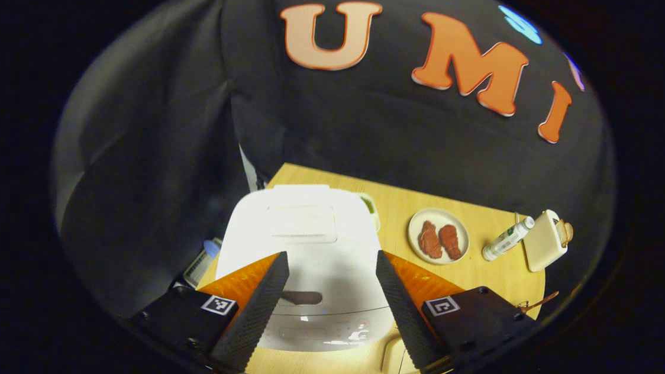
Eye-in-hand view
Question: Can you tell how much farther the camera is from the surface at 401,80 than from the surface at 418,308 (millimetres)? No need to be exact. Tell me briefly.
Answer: The surface at 401,80 is farther by 370mm.

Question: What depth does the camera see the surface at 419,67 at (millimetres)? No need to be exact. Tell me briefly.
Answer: It's 386mm away.

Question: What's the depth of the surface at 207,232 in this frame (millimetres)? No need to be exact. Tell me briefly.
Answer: Somewhere near 771mm.

